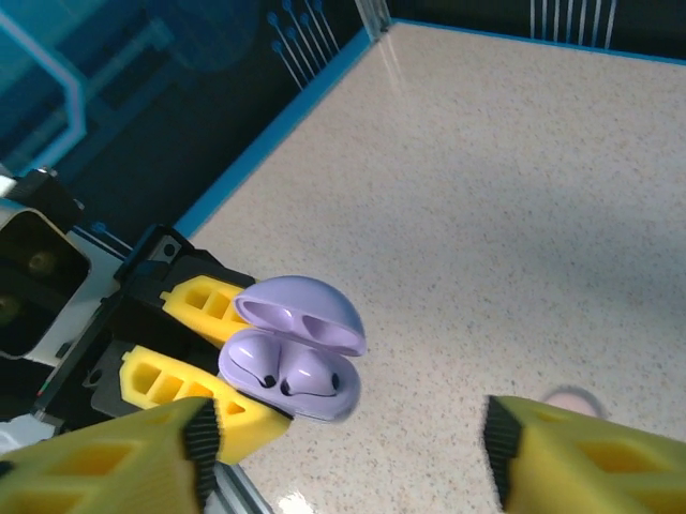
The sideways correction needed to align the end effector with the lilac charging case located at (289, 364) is 0.019 meters to the left.
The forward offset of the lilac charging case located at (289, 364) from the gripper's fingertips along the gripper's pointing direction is 0.037 meters.
